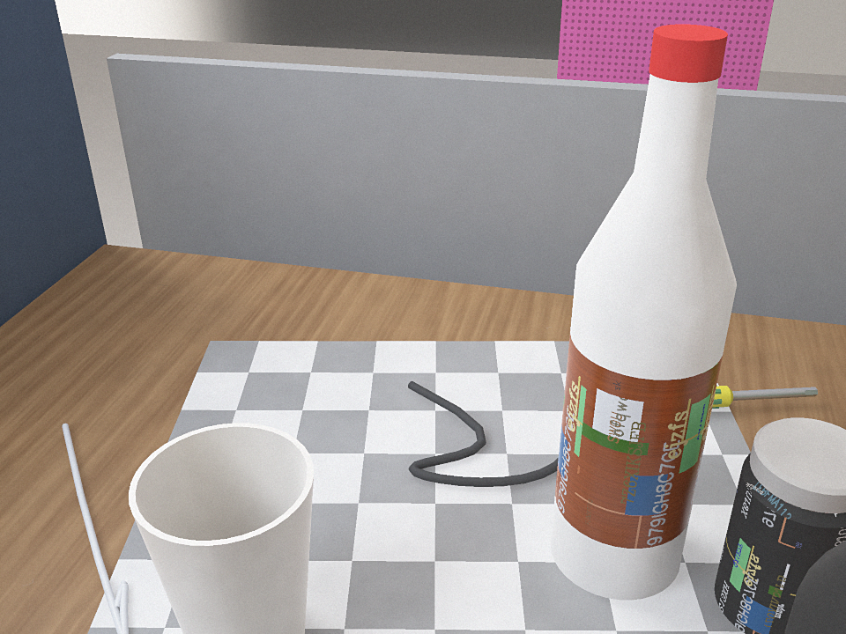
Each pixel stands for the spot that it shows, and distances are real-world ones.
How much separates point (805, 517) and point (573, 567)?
5.31 inches

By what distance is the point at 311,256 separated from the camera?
0.930m

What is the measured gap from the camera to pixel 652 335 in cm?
39.8

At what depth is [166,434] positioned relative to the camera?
61.8 cm

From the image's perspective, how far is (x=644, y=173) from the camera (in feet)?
1.273

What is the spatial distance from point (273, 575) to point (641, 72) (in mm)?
1589

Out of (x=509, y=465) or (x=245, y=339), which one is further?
(x=245, y=339)

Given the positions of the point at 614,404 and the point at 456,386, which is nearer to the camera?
the point at 614,404

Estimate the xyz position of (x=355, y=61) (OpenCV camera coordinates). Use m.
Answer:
(-0.364, -1.383, 4.696)

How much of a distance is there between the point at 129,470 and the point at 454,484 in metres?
0.218

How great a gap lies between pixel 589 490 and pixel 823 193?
1.496 ft

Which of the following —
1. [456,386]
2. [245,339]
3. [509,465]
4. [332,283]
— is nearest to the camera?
[509,465]

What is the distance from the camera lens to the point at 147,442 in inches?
24.02

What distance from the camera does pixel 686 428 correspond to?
1.406 ft

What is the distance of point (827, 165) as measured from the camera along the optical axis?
756 millimetres

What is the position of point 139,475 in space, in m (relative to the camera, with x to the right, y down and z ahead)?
(-0.134, 0.075, 0.412)

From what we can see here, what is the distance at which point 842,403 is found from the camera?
643 mm

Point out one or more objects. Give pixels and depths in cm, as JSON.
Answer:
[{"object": "cup", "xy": [225, 504], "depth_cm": 46.1}]
